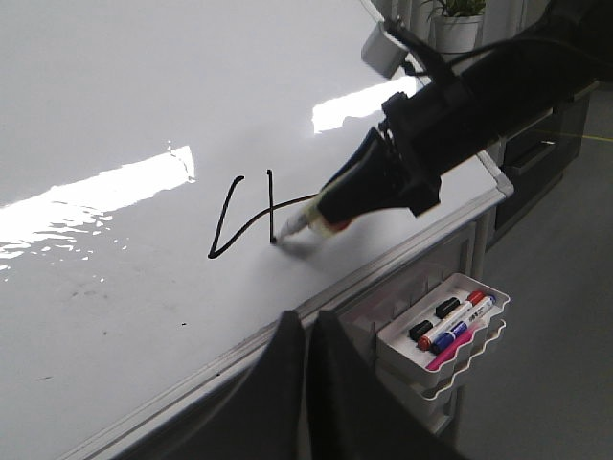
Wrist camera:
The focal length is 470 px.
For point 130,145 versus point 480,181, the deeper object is point 480,181.
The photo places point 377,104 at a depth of 57.0cm.
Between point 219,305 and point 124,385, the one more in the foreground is point 124,385.
